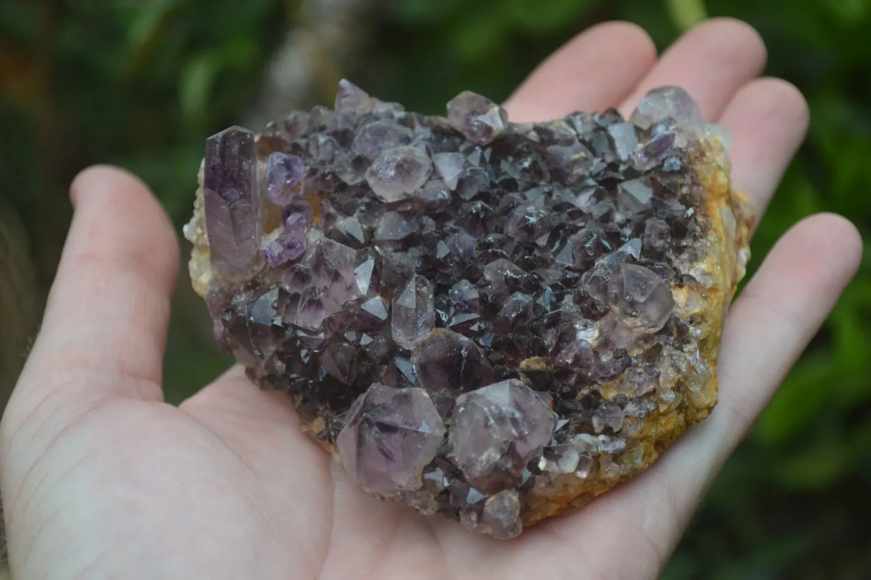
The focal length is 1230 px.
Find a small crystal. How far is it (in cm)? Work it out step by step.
Location: (233, 203)
Edge pixels: (229, 128), (236, 280)
Apparent size = sqrt((236 - 229)^2 + (280 - 128)^2) = 152 px
True size ≈ 3.1 cm
Distance from the camera = focal length * true size / apparent size = 1230 * 3.1 / 152 = 25.1 cm
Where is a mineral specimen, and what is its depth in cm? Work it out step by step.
Location: (477, 290)
Edge pixels: (190, 264), (721, 317)
Apparent size = sqrt((721 - 190)^2 + (317 - 264)^2) = 534 px
True size ≈ 10.8 cm
Distance from the camera = focal length * true size / apparent size = 1230 * 10.8 / 534 = 24.9 cm
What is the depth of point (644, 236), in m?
0.252
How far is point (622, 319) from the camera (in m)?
0.239
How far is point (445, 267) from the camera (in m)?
0.248
